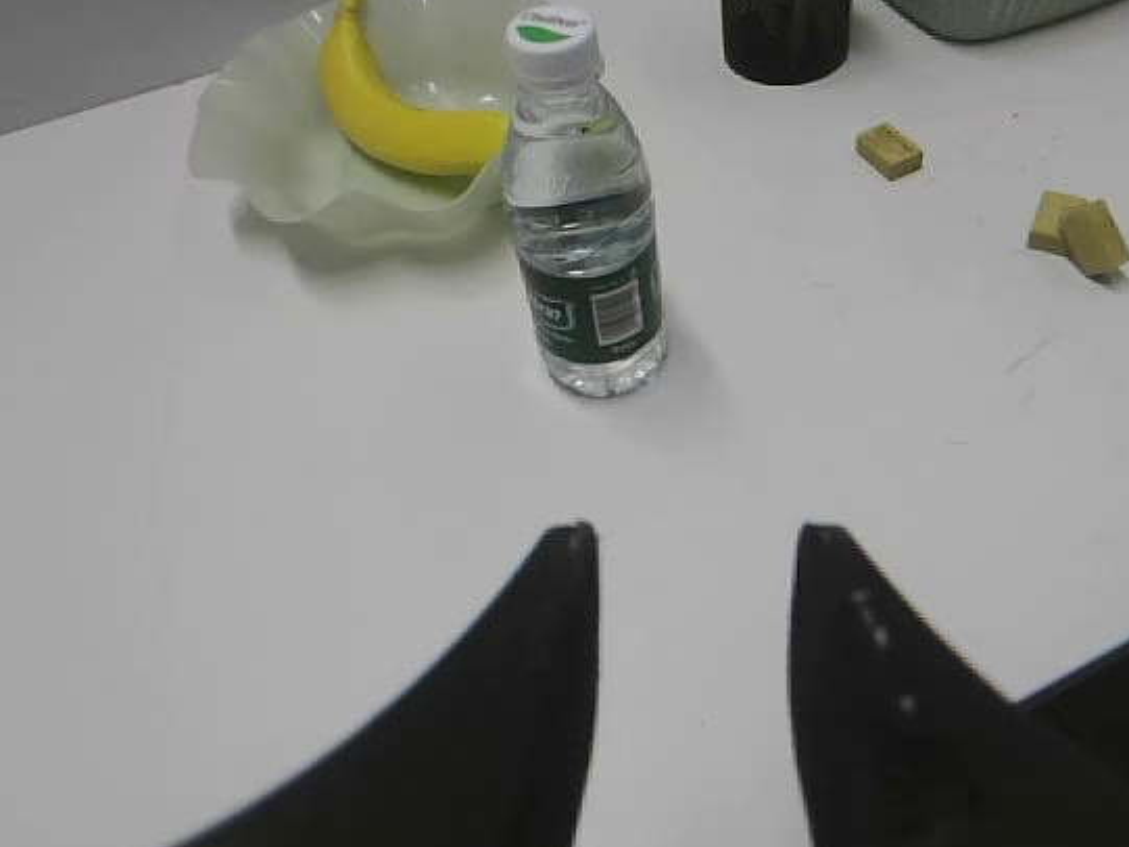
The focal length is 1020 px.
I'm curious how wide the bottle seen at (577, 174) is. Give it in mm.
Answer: 55 mm.
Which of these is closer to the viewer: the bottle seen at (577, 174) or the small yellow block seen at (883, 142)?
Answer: The bottle.
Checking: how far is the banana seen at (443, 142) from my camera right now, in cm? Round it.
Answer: 53 cm.
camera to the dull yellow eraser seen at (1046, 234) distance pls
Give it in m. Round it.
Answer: 0.49 m.
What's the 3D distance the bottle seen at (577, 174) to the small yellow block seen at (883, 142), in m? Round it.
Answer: 0.23 m.
